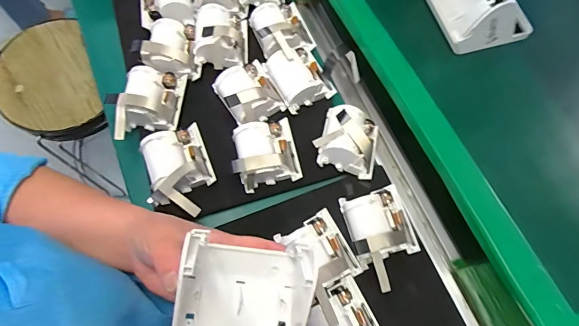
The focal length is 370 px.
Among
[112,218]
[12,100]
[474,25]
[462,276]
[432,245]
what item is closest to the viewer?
[112,218]

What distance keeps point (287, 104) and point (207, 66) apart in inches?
4.79

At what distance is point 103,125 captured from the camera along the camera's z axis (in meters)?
0.843

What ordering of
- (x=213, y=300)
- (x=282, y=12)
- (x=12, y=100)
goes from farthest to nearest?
(x=12, y=100)
(x=282, y=12)
(x=213, y=300)

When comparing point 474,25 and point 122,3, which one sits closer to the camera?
point 474,25

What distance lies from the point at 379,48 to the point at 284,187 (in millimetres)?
197

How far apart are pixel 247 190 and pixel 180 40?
0.222 m

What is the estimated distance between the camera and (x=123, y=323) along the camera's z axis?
11.07 inches

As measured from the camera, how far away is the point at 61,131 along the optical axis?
0.805 m

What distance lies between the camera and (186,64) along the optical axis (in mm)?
479

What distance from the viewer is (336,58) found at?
17.55 inches

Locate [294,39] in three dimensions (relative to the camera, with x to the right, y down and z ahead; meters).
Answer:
(0.006, -0.164, 0.495)

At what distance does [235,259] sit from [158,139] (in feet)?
0.631

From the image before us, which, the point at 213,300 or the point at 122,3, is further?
the point at 122,3

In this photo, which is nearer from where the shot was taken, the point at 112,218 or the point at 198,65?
the point at 112,218

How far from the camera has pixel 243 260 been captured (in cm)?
30.4

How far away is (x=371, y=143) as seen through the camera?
452 mm

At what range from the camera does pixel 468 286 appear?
1.355 feet

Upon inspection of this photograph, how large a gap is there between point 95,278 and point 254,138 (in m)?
0.216

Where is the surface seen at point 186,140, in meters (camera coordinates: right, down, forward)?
(-0.123, -0.026, 0.445)

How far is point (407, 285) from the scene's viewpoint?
0.423 metres

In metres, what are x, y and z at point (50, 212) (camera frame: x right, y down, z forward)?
(-0.216, 0.044, 0.337)

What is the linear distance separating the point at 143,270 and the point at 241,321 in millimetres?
98
